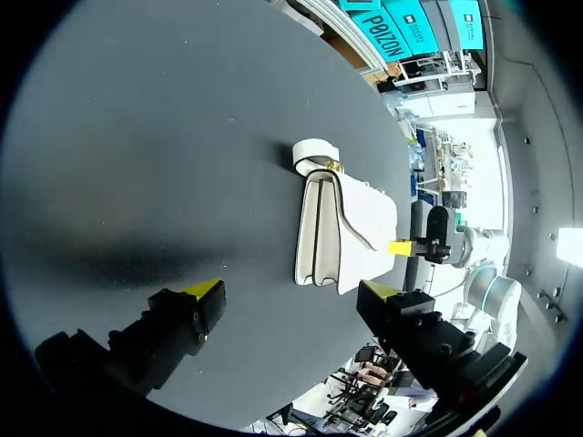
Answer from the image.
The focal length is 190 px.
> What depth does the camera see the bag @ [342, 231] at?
Depth: 200 millimetres.
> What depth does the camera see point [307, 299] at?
Depth: 241 millimetres.
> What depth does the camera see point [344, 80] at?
Depth: 309 millimetres.
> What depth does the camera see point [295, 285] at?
Depth: 224 millimetres.
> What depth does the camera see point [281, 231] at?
Depth: 207 millimetres.
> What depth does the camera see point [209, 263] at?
Depth: 153 millimetres.
